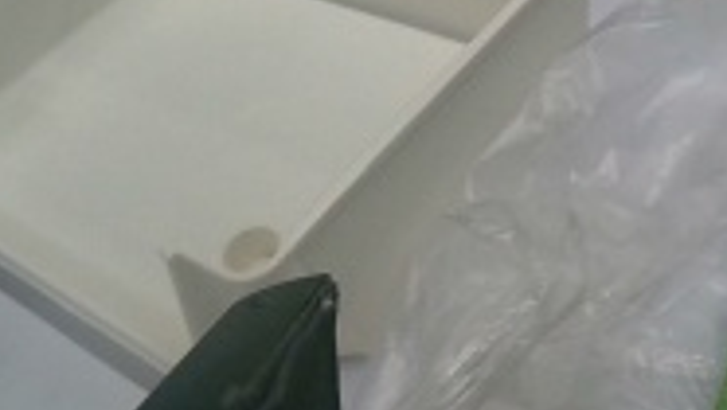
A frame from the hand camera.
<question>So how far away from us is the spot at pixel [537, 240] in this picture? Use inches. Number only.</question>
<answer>7.6</answer>
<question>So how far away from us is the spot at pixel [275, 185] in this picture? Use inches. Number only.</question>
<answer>14.5</answer>
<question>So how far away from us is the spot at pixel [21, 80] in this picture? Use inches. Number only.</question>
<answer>18.4</answer>
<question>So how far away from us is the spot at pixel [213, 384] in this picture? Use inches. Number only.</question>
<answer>3.1</answer>
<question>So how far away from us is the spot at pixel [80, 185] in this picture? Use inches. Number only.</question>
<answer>15.9</answer>
